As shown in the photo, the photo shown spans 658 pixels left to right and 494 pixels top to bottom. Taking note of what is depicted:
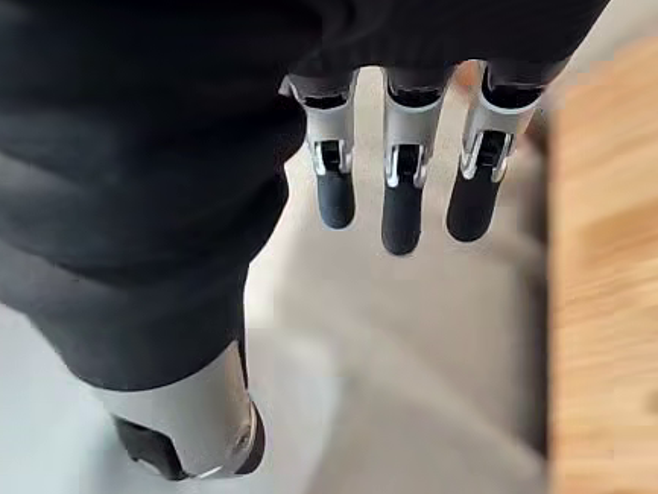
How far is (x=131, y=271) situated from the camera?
0.07m

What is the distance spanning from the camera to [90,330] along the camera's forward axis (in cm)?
8.4

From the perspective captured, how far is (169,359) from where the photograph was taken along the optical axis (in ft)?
0.32

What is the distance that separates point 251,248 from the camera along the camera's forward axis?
0.08 m

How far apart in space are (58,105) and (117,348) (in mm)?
53

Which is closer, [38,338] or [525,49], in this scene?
[525,49]

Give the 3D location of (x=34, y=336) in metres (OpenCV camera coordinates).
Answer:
(-0.137, 0.042, 0.228)

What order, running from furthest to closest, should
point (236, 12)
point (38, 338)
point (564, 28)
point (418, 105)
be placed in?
point (38, 338) → point (418, 105) → point (564, 28) → point (236, 12)

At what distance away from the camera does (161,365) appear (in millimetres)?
97

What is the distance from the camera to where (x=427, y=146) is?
14.5 centimetres

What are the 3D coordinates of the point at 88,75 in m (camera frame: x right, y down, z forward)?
(-0.025, -0.018, 0.048)

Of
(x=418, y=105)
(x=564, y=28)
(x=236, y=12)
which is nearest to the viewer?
(x=236, y=12)

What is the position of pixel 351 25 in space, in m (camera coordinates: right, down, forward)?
(0.004, -0.035, 0.071)

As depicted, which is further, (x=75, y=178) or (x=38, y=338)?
(x=38, y=338)

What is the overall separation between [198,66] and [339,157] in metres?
0.12

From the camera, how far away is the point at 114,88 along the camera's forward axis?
0.05 m

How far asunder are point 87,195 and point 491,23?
0.07 meters

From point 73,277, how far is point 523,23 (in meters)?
0.09

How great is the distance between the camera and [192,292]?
3.11 inches

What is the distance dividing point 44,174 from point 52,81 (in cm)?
1.1

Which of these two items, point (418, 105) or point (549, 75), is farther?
point (418, 105)

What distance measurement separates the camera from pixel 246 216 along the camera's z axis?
0.07 metres

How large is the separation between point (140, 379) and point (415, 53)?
8.6 cm
